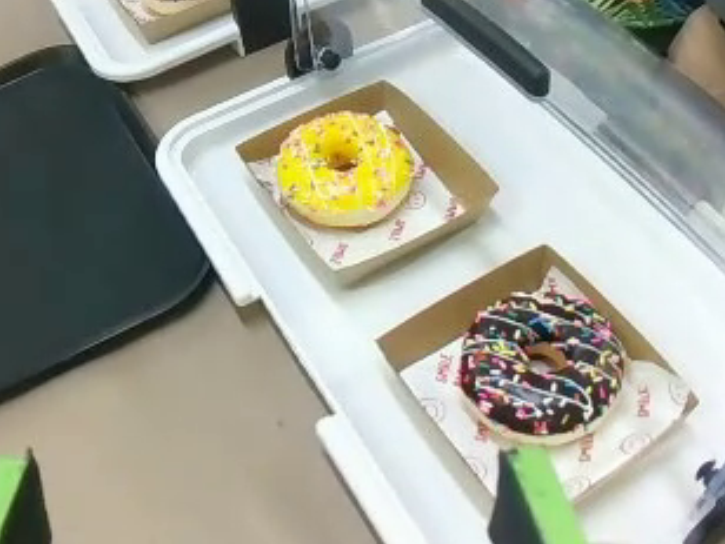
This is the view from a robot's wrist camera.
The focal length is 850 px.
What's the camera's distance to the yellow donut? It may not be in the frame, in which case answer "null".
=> About 581 mm
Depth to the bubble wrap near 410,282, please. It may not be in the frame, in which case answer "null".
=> null
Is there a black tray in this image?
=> Yes
